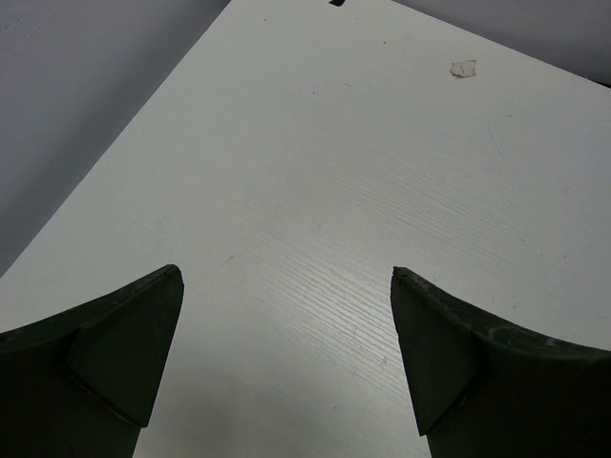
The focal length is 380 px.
**Question:** What's the straight distance from point x=423, y=304 over to point x=238, y=306?
Options: 9.3 cm | 14.6 cm | 35.4 cm | 22.7 cm
**Answer:** 22.7 cm

**Question:** For this image, is point x=256, y=236 less than 40 cm away from the camera?
Options: No | Yes
**Answer:** Yes

**Question:** For this image, determine the depth of point x=439, y=349.
Options: 9.7 cm | 17.3 cm
**Answer:** 9.7 cm

**Question:** Report the point-to-point distance between point x=170, y=176 and point x=439, y=349.
Options: 64.2 cm | 31.4 cm
**Answer:** 31.4 cm

**Question:** What's the front-to-back distance from point x=423, y=304 to point x=313, y=239, relative to the camera?
Options: 22.4 cm | 45.7 cm
**Answer:** 22.4 cm

**Question:** What is the distance between the camera and point x=238, y=306?
Options: 61.2 cm | 31.4 cm
**Answer:** 31.4 cm

**Question:** What's the range from the camera to point x=304, y=25?
Options: 110.8 cm | 41.3 cm | 25.2 cm | 67.7 cm
**Answer:** 41.3 cm

**Question:** How far is point x=313, y=239 to point x=256, y=236?
Options: 5.1 cm | 7.8 cm
**Answer:** 5.1 cm

